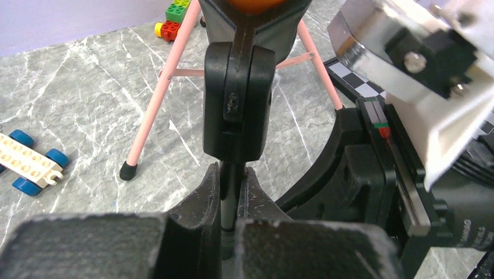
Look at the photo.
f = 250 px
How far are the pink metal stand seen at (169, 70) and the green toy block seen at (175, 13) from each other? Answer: 0.276 metres.
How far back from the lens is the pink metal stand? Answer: 0.295 metres.
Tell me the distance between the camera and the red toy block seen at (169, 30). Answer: 0.504 metres.
